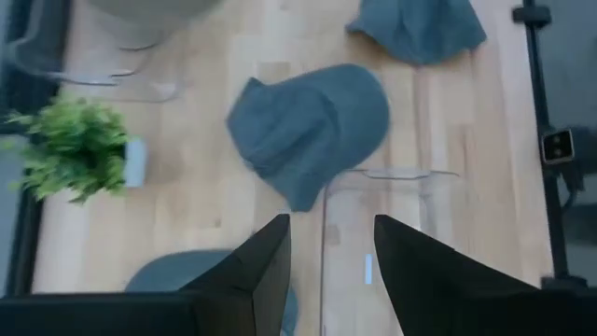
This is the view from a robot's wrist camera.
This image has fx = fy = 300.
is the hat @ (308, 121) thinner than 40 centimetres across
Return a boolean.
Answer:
true
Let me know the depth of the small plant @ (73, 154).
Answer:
30.6 centimetres
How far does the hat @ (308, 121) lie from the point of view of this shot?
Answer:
38.8 centimetres
